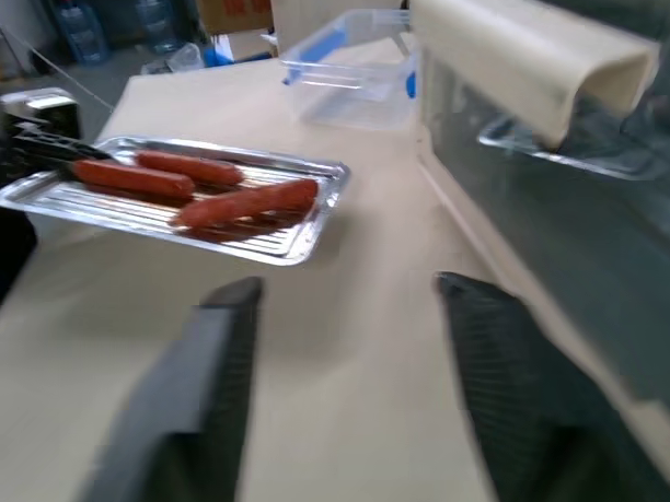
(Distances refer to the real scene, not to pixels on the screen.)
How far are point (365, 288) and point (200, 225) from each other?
122 mm

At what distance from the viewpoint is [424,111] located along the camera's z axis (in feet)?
1.031

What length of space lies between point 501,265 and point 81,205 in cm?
29.9

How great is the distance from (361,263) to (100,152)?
0.237 m

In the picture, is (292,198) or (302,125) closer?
(292,198)

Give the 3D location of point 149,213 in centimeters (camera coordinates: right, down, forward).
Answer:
(-13.6, -2.7, 31.6)

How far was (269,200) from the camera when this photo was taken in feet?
1.030

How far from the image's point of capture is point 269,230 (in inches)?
12.18

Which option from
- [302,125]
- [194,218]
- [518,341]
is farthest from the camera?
[302,125]

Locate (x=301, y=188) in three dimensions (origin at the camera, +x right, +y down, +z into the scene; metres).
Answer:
(-0.025, -0.047, 0.323)

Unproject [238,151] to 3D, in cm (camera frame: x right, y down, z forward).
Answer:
(-8.9, -9.2, 39.7)

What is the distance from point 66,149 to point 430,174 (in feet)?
0.935

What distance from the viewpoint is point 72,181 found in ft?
1.137

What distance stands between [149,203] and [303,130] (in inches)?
8.66

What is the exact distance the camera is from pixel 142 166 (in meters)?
0.358

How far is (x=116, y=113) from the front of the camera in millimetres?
588

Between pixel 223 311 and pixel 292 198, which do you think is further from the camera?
pixel 292 198

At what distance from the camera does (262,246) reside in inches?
11.68

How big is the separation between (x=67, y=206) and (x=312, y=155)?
225mm

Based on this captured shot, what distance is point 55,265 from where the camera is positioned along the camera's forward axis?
1.115 feet

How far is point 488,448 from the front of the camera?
76 mm

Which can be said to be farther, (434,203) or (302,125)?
(302,125)

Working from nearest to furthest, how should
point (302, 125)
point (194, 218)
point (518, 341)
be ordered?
point (518, 341) → point (194, 218) → point (302, 125)
